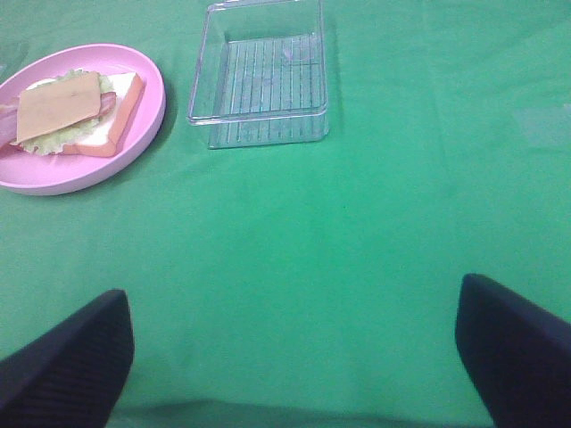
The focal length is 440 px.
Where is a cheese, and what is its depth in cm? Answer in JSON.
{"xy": [50, 107], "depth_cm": 46.8}
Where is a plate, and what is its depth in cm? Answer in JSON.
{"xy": [27, 173], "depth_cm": 44.9}
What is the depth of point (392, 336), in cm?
32.2
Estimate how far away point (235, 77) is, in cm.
50.5
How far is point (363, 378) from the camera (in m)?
0.309
